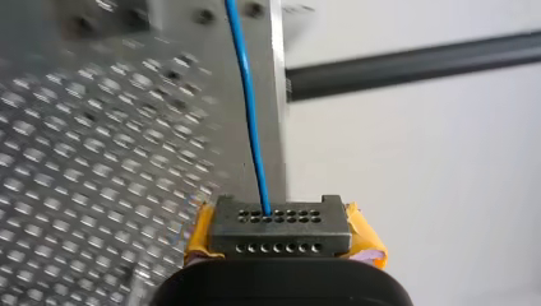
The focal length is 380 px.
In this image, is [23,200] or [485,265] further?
[485,265]

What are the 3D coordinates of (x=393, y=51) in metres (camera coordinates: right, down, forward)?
(0.097, -0.090, 0.308)

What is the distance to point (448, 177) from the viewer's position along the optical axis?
0.36 m

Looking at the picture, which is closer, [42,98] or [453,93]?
[42,98]

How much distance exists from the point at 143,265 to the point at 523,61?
358 millimetres

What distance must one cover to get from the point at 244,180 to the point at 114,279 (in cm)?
13.7

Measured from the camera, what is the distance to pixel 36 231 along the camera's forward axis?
0.943ft

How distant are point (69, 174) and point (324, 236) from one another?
0.751ft

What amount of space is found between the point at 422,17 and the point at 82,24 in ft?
0.80

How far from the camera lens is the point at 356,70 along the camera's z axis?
0.995 ft

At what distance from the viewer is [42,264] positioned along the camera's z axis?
0.985 feet

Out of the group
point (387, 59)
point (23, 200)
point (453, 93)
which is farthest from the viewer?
point (453, 93)

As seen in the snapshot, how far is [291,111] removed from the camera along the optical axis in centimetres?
30.9

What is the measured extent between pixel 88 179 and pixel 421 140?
27.3 centimetres

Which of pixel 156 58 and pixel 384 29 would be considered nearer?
pixel 156 58

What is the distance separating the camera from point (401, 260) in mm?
401

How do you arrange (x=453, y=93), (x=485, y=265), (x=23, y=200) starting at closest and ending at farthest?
(x=23, y=200), (x=453, y=93), (x=485, y=265)

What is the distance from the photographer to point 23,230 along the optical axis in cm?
28.5

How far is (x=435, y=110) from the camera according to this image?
1.083 feet

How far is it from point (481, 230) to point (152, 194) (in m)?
0.33

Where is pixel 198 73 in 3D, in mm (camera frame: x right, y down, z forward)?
(-49, -60, 256)

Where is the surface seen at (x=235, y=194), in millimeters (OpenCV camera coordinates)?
(-29, 24, 301)

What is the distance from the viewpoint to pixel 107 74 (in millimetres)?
248
